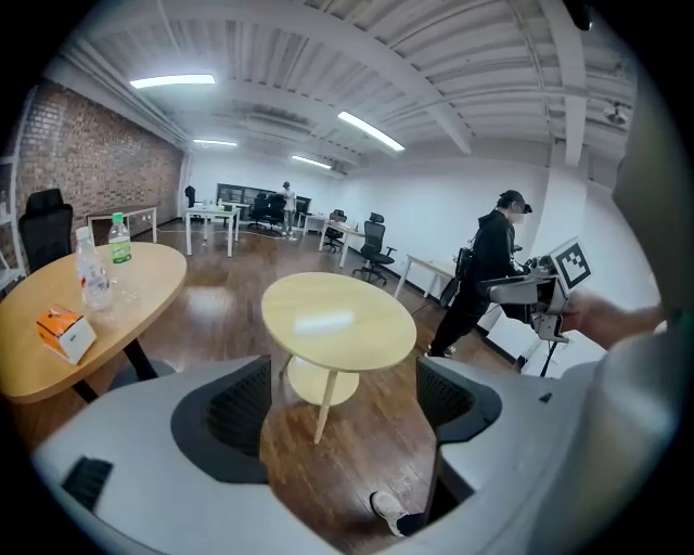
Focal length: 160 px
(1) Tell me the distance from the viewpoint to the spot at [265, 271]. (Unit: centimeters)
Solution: ~232.5cm.
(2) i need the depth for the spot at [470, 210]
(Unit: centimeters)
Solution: ~216.0cm.
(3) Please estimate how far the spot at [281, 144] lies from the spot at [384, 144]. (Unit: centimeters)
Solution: ~353.0cm.
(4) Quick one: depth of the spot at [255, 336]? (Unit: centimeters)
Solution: ~119.7cm.
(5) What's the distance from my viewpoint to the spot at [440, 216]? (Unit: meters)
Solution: ~2.626m.
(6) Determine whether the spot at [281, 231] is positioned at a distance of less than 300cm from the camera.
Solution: No.
